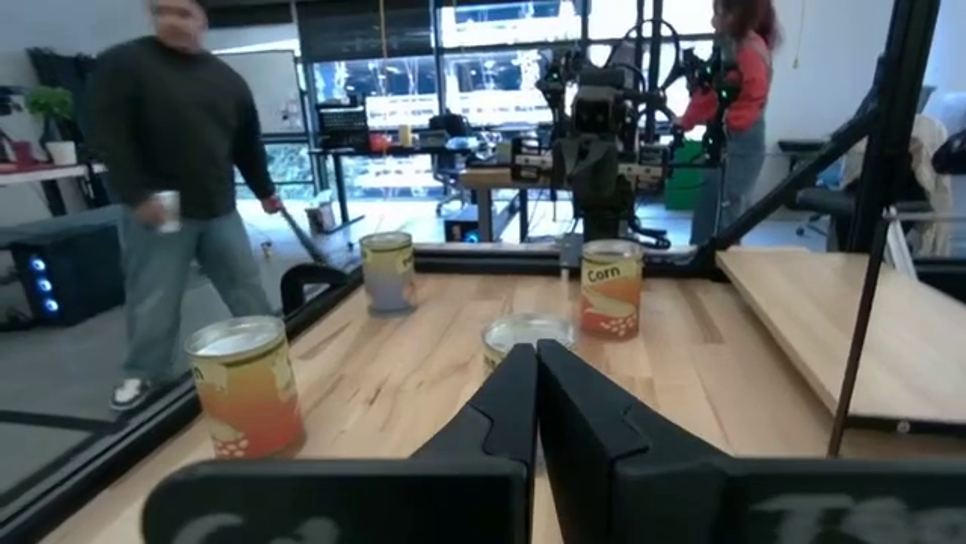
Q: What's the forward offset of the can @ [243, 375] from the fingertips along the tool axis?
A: Roughly 19.7 cm.
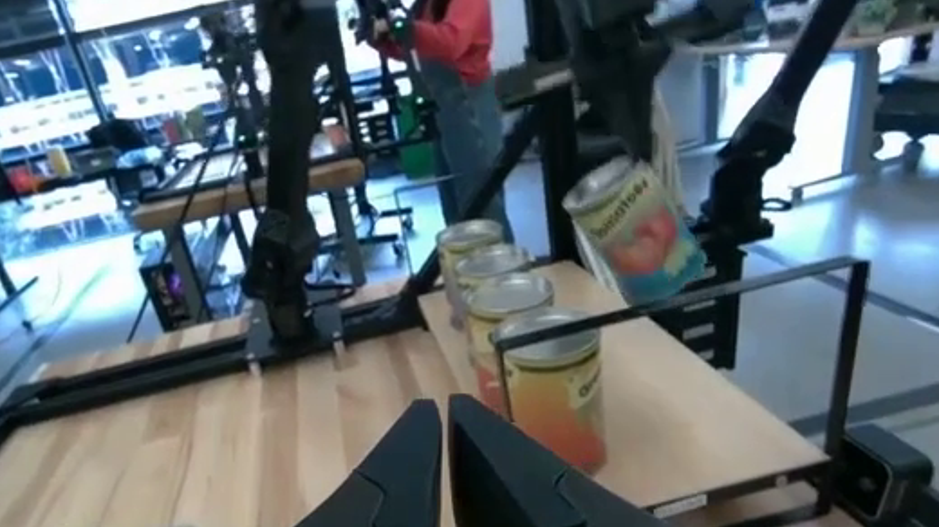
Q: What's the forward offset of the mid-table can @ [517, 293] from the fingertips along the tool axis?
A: Roughly 32.2 cm.
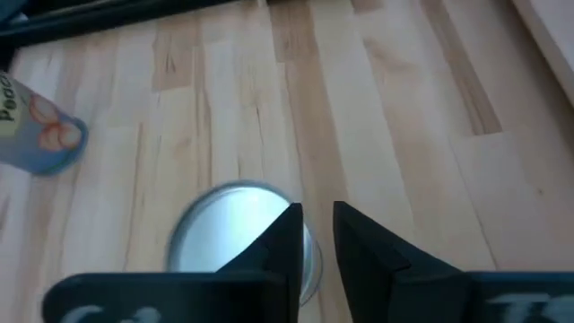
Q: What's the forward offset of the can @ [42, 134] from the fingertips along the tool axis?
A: Roughly 14.1 cm.
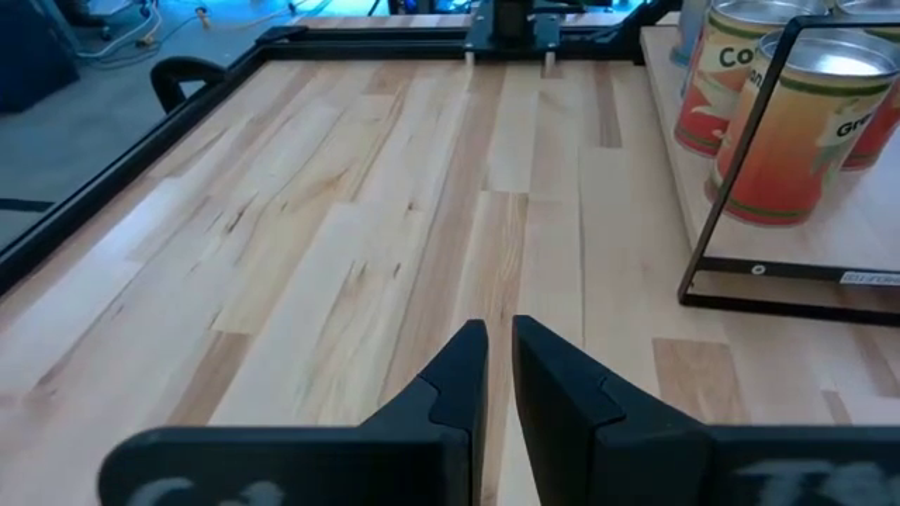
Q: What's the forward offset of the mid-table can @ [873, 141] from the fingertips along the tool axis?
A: Roughly 22.5 cm.
